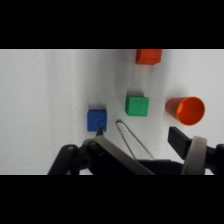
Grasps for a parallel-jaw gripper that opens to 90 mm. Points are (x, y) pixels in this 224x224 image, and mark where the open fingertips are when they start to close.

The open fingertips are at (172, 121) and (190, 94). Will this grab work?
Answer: Yes

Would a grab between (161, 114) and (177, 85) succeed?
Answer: No

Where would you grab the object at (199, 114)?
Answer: [[178, 124], [190, 94]]

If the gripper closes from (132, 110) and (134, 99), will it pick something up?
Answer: No

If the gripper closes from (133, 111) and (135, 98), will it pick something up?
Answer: No

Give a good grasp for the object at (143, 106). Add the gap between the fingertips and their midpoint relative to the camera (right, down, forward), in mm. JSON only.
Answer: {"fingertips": [[133, 118], [135, 91]], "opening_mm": 83, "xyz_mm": [68, -24, 368]}

